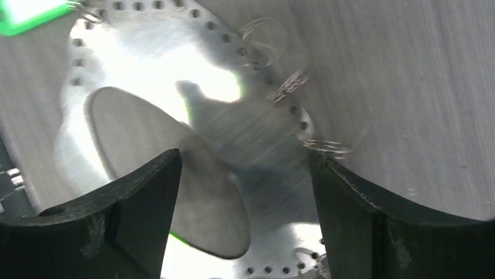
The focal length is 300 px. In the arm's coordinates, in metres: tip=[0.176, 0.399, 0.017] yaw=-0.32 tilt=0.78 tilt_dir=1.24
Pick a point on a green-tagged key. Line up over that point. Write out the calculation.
Green-tagged key: at (27, 3)
Spot straight below the gripper: (244, 158)
Gap right in the image ≈ -0.105 m
Gap up in the image ≈ 0.077 m
Image right, in the arm's axes = (cos(yaw), sin(yaw)) = (cos(-0.32), sin(-0.32)) = (0.949, -0.315)
Image up, in the arm's axes = (-sin(yaw), cos(yaw)) = (0.315, 0.949)
Move = gap right × image right + gap up × image up = -0.105 × (0.949, -0.315) + 0.077 × (0.315, 0.949) = (-0.075, 0.106) m
New position = tip + move = (0.176, 0.399) + (-0.075, 0.106) = (0.101, 0.505) m
Length of the move = √((-0.075)² + 0.106²) = 0.130 m
Lined up to begin with (within 0.02 m)? 0.130 ≥ 0.02, so no
